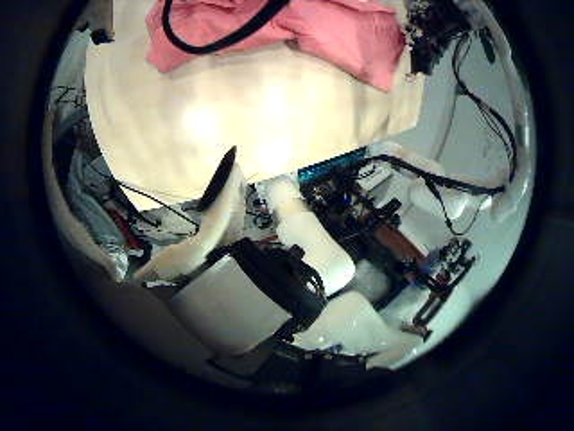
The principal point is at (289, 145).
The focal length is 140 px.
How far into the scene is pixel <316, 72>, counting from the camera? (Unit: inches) 10.5 inches.
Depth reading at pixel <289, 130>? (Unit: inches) 11.9 inches.
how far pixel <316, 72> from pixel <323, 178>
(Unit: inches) 14.6 inches.
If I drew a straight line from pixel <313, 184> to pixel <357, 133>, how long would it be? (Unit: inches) 9.4 inches.
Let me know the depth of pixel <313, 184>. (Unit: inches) 19.3 inches.
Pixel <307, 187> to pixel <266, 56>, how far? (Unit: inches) 16.9 inches.
